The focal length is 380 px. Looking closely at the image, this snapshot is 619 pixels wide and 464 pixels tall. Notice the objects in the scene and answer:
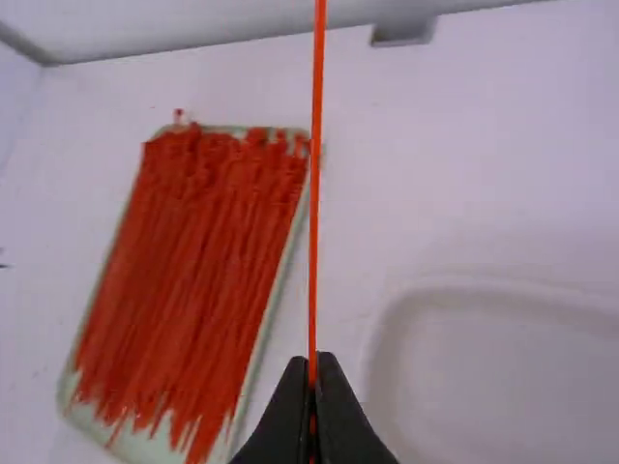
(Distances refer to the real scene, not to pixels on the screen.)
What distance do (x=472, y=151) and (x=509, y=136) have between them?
0.029 metres

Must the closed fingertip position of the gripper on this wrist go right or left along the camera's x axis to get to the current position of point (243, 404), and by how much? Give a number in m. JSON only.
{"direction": "left", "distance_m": 0.062}

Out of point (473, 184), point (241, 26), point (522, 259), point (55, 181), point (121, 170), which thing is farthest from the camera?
point (55, 181)

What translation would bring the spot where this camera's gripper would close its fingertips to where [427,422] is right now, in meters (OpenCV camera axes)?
(0.084, 0.100, 0.177)

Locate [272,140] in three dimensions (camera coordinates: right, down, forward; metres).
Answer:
(-0.041, -0.102, 0.405)

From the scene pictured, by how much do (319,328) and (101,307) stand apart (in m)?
0.294

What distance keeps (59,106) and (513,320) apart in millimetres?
779

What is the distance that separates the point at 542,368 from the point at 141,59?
65.3 centimetres

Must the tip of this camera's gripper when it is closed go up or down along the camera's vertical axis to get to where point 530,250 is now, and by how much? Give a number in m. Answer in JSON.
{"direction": "up", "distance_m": 0.024}

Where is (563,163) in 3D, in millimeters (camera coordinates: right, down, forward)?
(188, -54, 279)

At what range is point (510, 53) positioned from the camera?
1.055 ft

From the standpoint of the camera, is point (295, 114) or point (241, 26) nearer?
point (295, 114)

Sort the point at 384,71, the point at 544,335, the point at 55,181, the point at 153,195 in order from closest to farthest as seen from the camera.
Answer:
the point at 544,335 → the point at 384,71 → the point at 153,195 → the point at 55,181

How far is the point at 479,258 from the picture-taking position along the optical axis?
0.288 metres

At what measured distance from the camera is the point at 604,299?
227 mm

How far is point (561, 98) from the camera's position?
292 millimetres

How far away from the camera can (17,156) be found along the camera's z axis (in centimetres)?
69.8

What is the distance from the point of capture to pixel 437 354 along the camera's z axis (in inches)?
11.07

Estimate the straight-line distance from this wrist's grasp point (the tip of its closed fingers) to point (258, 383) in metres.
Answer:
0.272

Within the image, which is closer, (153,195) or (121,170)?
(153,195)

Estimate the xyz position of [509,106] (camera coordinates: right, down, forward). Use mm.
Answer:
(163, -107, 309)

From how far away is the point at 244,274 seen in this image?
0.373 metres

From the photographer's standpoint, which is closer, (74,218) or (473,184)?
(473,184)

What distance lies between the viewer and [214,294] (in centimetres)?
38.4

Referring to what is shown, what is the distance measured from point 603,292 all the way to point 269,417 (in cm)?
27.0

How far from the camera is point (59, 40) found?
668 mm

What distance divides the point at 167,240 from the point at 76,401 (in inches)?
8.68
